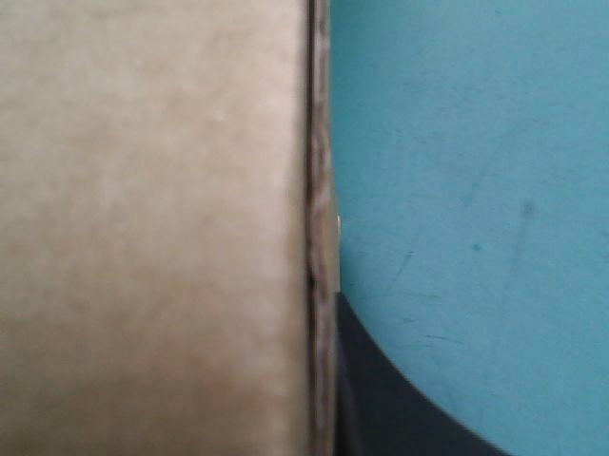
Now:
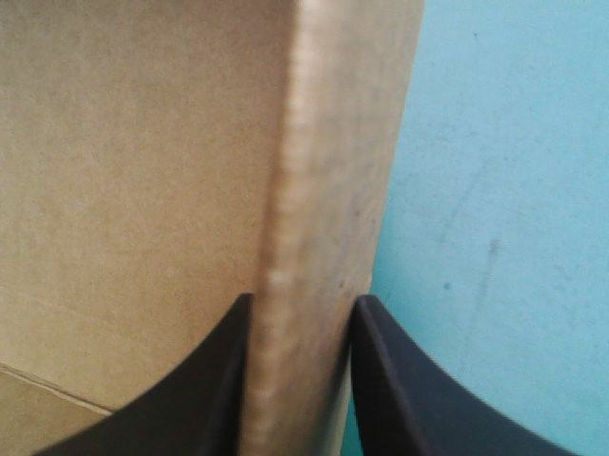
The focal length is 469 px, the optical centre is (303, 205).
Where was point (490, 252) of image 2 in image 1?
[524, 213]
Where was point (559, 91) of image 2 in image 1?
[589, 62]
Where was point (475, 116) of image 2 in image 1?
[502, 81]
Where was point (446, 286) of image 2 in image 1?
[475, 248]
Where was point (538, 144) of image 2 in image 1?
[570, 109]
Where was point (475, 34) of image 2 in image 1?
[499, 11]
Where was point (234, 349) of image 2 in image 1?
on the gripper
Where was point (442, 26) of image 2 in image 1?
[467, 3]
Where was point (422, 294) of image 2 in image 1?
[445, 256]
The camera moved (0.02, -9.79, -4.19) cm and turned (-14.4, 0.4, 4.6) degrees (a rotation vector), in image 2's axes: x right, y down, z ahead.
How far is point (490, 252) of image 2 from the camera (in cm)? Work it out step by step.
Same point in image 1: (524, 213)
Lens distortion: small
Without the rotation = (524, 213) rotated by (14.4, -0.4, -4.6) degrees = (522, 75)
Parallax in y = 75 - 252 = -177 px
Pixels from centre = 75 - 205 = -130 px
Depth = (focal length * move down - pixels from centre * move ahead) / parallax = (469 * (-9.79) - (-130) * (-4.19)) / (-177) = (-4591.51 - 544.7) / (-177) = -5136.21 / (-177) = 29.0 cm
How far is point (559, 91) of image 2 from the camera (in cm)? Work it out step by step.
Same point in image 1: (589, 62)
Lens distortion: small
Without the rotation = (589, 62) rotated by (14.4, -0.4, -4.6) degrees = (601, -106)
Parallax in y = -106 - 91 = -197 px
Pixels from centre = -106 - 205 = -311 px
Depth = (focal length * move down - pixels from centre * move ahead) / parallax = (469 * (-9.79) - (-311) * (-4.19)) / (-197) = (-4591.51 - 1303.09) / (-197) = -5894.6 / (-197) = 29.9 cm
